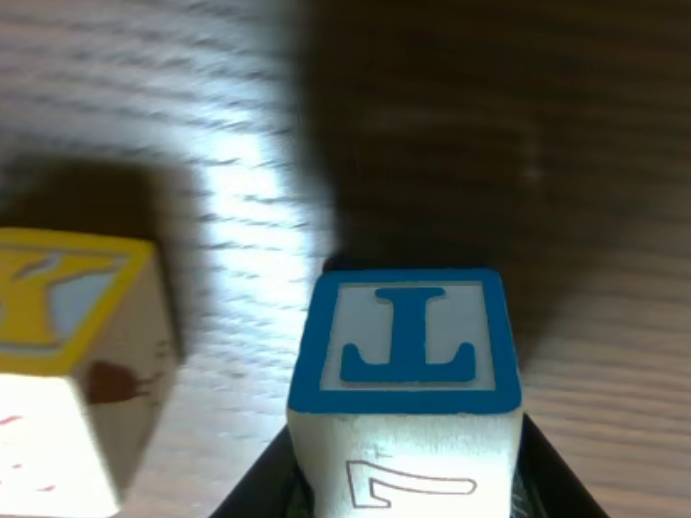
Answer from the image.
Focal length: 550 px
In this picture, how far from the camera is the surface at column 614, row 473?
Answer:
~11.4 cm.
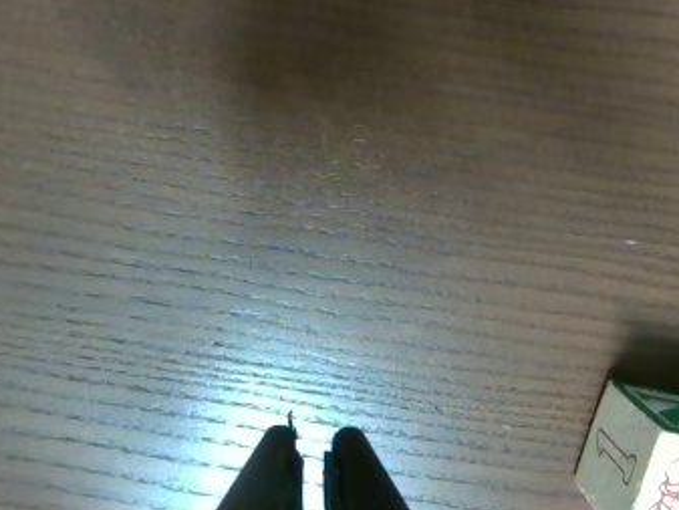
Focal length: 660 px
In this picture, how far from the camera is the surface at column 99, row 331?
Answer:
~16.6 cm.
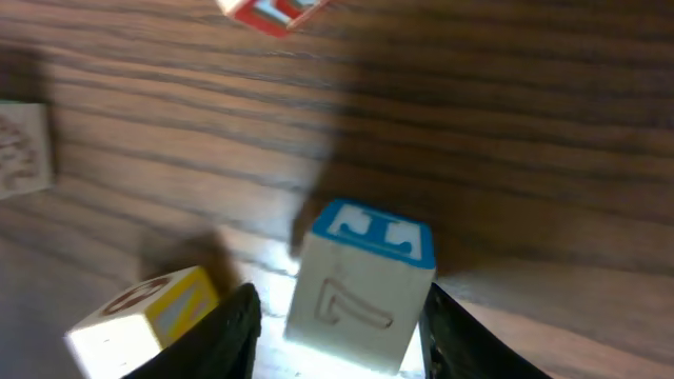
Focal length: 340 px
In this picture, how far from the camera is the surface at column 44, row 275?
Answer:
~14.0 cm.
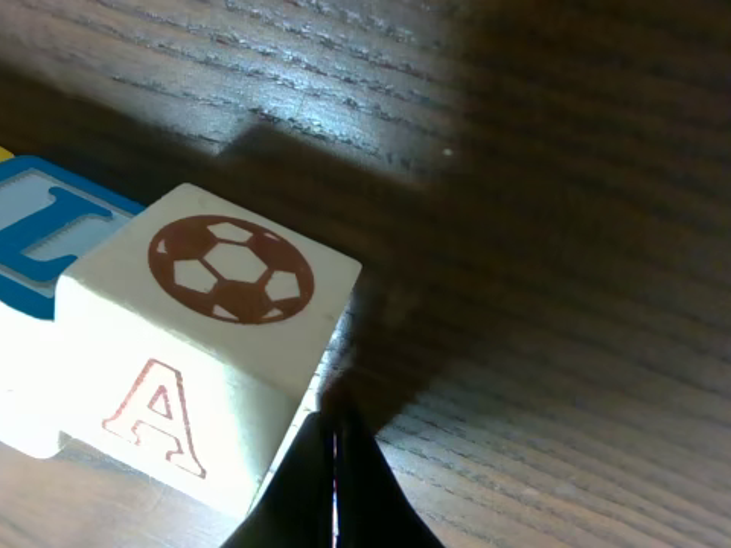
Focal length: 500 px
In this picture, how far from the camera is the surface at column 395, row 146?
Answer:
~6.6 cm.
